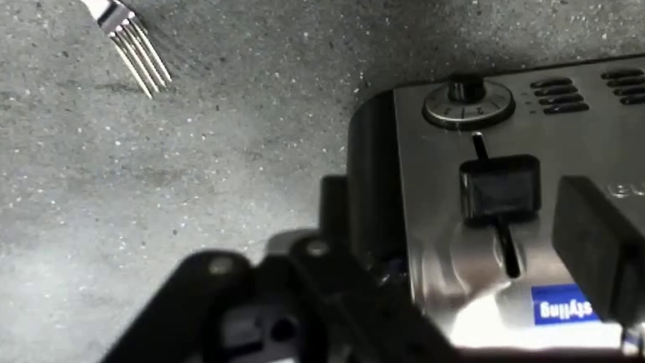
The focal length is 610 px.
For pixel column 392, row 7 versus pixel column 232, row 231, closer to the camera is pixel column 392, row 7.
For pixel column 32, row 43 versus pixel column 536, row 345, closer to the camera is pixel column 536, row 345.
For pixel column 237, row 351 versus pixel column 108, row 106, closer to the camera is pixel column 237, row 351.
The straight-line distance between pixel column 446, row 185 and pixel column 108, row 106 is 0.236 meters.
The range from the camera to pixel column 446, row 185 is 0.279 meters.
